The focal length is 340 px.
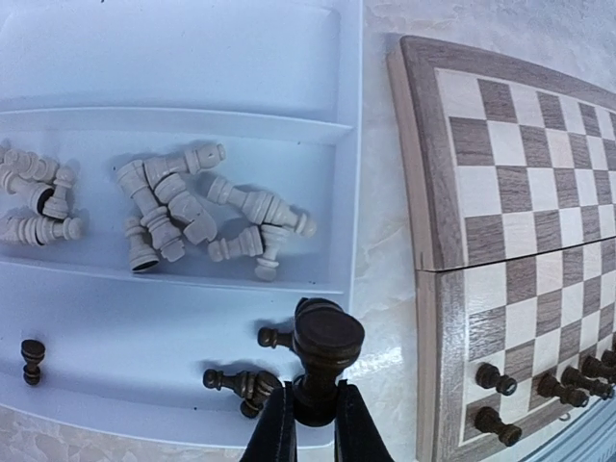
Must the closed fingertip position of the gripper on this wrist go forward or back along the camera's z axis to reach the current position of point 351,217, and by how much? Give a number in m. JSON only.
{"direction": "forward", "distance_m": 0.065}

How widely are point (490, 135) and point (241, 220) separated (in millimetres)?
160

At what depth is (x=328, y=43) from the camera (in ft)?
0.638

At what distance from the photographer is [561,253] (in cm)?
19.7

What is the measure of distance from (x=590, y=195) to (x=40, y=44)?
0.426 meters

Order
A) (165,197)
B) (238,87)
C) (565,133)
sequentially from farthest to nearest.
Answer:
1. (565,133)
2. (238,87)
3. (165,197)

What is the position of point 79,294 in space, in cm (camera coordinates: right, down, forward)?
(-13.0, 3.5, 16.0)

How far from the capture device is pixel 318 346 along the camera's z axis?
7.4 cm

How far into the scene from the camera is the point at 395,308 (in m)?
0.197

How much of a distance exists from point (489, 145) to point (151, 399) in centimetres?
25.3

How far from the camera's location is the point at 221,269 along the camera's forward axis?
0.574 feet

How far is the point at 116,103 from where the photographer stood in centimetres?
16.8

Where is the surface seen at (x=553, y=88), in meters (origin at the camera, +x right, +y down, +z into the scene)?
(0.196, -0.115, 0.206)

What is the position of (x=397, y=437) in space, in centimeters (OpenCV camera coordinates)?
(6.0, 13.8, 19.5)

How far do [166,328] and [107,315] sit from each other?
3.6 cm

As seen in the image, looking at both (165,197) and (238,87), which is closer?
(165,197)

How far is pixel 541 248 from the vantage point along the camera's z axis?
0.630 feet

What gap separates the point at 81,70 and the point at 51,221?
9.7cm

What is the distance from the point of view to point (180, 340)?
171 millimetres

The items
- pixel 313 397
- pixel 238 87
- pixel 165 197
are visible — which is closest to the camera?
pixel 313 397

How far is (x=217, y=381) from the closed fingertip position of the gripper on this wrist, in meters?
0.092

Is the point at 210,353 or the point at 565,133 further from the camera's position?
the point at 565,133

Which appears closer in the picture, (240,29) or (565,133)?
(240,29)

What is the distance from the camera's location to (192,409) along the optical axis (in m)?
0.169

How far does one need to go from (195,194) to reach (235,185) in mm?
22

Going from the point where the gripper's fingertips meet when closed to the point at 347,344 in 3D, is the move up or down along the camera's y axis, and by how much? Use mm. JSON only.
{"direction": "up", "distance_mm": 25}

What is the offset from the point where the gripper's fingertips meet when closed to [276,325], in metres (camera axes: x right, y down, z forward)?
(-0.019, 0.001, 0.086)
